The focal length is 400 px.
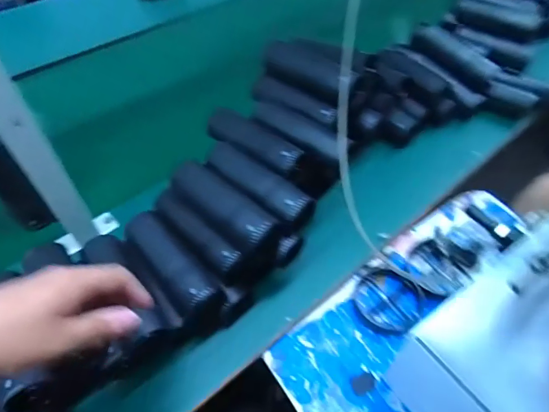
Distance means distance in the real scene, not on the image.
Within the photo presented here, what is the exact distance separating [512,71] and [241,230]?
2.429ft

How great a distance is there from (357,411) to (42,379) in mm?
368

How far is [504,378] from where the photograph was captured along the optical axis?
0.39m

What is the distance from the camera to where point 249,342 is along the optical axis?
551 millimetres

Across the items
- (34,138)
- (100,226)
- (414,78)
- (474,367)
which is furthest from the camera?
(414,78)

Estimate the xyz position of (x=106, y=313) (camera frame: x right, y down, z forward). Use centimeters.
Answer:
(-13.6, 8.7, 32.2)

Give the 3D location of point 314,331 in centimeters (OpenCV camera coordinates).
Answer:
(5.7, 17.9, 56.7)

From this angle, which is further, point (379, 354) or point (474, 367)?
point (379, 354)

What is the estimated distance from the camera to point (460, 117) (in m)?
0.85

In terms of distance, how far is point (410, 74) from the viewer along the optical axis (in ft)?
2.53

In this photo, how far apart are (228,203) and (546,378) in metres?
0.39

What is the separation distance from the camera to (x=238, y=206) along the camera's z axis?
50.3cm

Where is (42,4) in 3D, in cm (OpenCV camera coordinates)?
(-66.6, -57.9, 114.4)

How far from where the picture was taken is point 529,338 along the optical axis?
410 mm

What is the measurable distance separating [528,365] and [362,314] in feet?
0.74

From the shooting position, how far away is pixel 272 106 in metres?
0.67

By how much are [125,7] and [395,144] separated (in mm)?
969

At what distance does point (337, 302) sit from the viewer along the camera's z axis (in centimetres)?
59.8

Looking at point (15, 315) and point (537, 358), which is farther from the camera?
point (537, 358)

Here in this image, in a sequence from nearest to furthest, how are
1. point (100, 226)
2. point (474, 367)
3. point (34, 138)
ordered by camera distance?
point (474, 367)
point (34, 138)
point (100, 226)

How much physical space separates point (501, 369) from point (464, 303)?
2.76 inches

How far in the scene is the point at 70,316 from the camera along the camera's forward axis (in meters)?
0.30

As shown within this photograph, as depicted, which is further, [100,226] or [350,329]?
[100,226]
